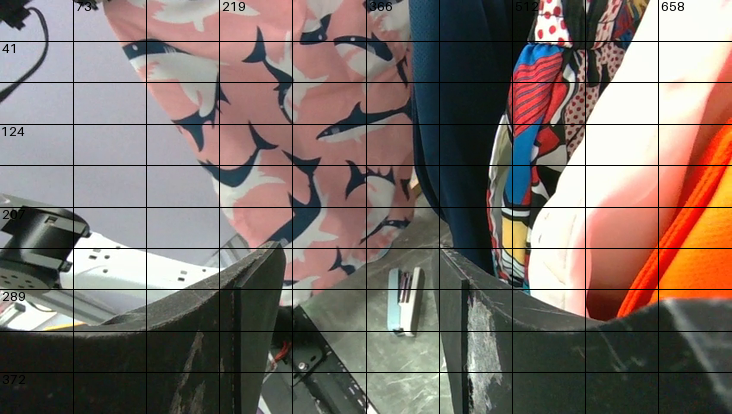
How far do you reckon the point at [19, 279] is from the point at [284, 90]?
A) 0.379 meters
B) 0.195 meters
A
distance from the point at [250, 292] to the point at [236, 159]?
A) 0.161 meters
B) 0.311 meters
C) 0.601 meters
B
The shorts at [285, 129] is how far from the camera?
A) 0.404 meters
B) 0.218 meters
A
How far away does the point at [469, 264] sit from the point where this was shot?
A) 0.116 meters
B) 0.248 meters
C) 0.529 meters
A
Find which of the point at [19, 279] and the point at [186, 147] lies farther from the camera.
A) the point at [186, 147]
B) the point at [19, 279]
A
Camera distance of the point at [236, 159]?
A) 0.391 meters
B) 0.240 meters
A
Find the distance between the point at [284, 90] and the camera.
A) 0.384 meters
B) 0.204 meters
A
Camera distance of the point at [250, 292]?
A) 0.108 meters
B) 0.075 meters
A
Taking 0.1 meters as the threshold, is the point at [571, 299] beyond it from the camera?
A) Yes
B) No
A
